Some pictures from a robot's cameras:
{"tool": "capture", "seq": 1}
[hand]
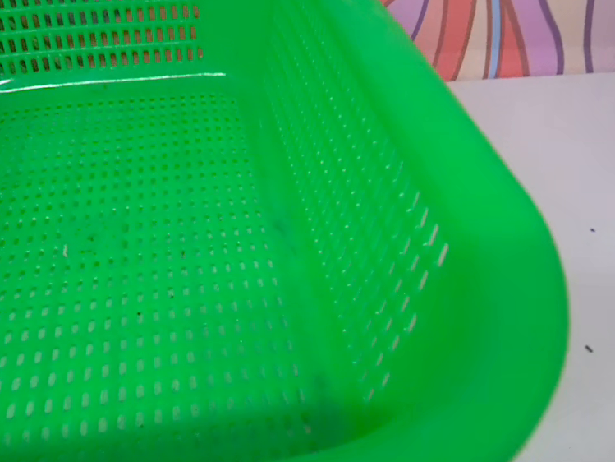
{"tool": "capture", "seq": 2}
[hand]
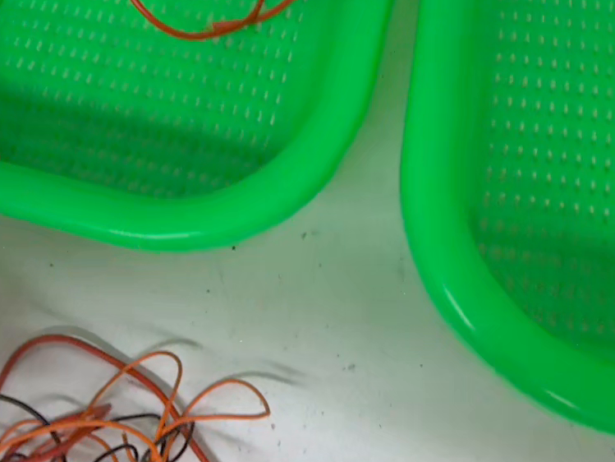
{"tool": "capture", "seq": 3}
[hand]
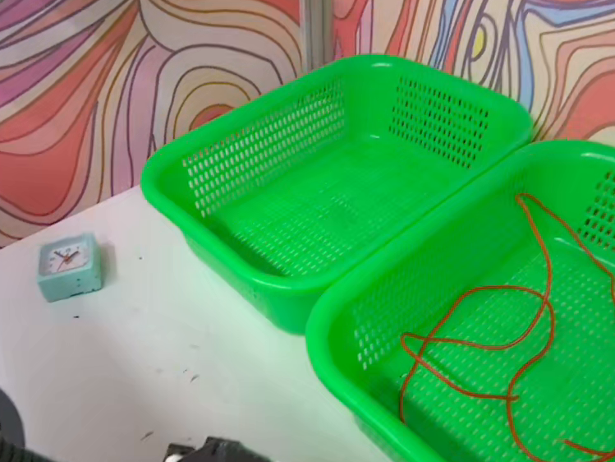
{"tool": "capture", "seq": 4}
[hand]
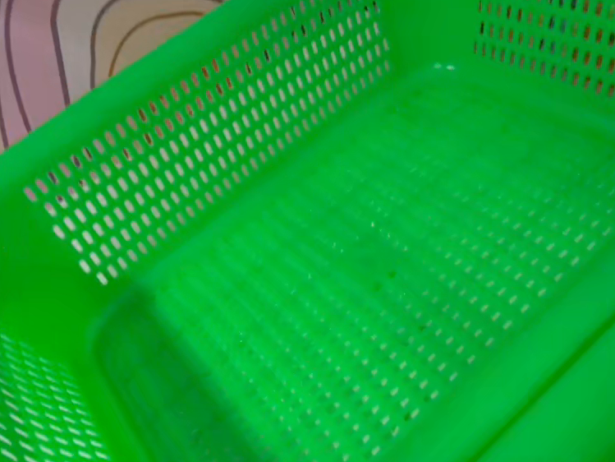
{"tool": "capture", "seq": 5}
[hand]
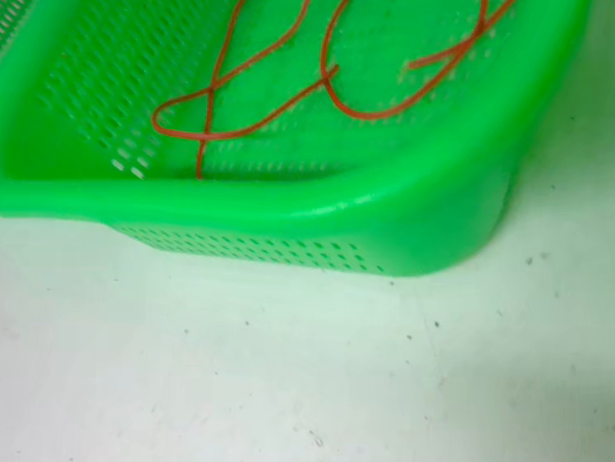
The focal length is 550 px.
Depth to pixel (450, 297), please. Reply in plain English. The image puts pixel (450, 297) at a depth of 21.6cm.
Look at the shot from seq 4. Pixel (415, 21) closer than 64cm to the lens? yes
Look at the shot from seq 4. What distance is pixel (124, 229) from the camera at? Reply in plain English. Looking through the camera, pixel (124, 229) is about 32.3cm away.
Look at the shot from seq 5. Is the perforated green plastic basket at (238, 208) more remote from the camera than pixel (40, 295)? no
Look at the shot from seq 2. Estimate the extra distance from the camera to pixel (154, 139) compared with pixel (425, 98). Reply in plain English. From the camera, pixel (154, 139) is more distant than pixel (425, 98) by 11.7cm.
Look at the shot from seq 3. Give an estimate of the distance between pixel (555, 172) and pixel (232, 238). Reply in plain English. Measured in 3D, the distance from pixel (555, 172) to pixel (232, 238) is 34.0cm.
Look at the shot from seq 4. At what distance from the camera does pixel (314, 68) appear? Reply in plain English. From where the picture was taken, pixel (314, 68) is about 36.4cm away.
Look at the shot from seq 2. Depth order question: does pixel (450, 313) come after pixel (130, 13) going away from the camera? no
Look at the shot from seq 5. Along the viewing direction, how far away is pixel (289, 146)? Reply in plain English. The distance between the camera and pixel (289, 146) comes out to 29.7cm.
